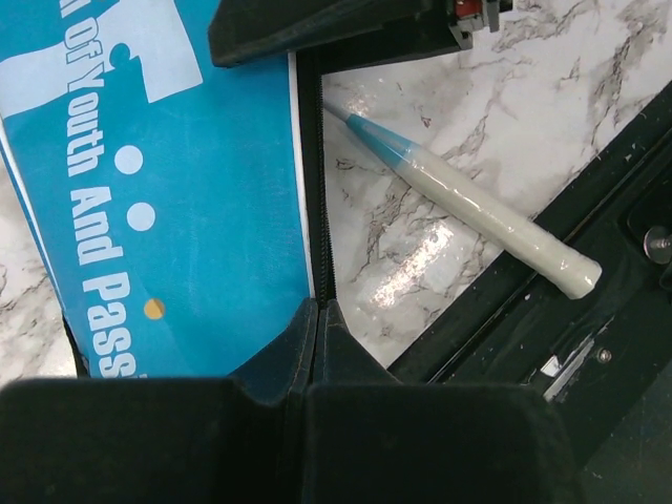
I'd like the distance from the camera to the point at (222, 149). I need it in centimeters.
15.8 centimeters
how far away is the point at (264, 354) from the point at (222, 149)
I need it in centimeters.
9.4 centimeters
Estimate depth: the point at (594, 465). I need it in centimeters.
30.4 centimeters
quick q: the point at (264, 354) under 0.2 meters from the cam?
yes
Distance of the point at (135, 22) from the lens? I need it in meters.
0.172 meters
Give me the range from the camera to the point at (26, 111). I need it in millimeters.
190 millimeters
